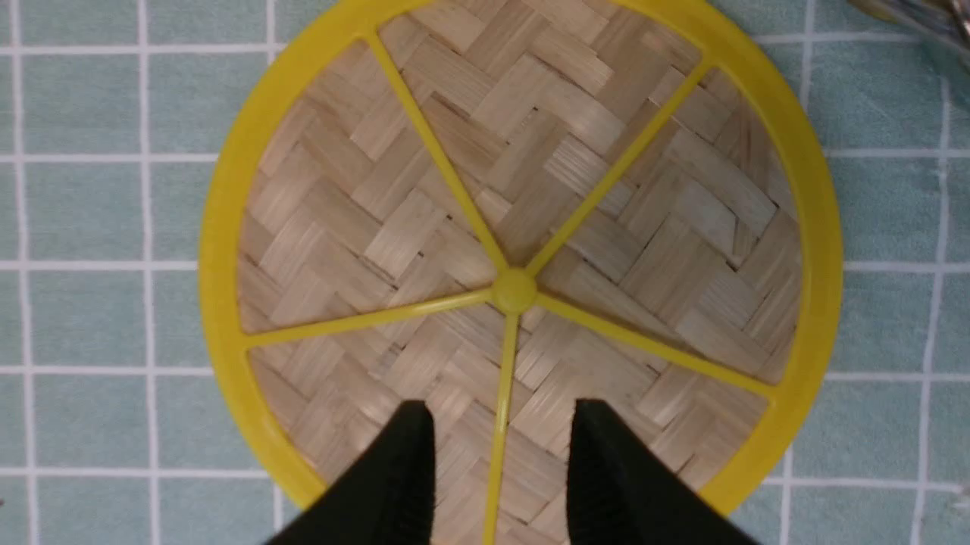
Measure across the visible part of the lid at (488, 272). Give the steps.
True span: about 21.5 cm
Edge pixels: (199, 272), (842, 272)
Span in the image = 842 - 199 = 643 px
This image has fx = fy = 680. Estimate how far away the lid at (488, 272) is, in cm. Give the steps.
Distance = focal length * true span / span in the image = 680 * 21.5 / 643 = 22.7 cm
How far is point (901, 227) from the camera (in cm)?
24.1
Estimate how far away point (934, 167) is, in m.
0.24
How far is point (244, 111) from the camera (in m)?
0.23
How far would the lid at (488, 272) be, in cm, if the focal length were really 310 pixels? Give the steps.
Distance = focal length * true span / span in the image = 310 * 21.5 / 643 = 10.4 cm
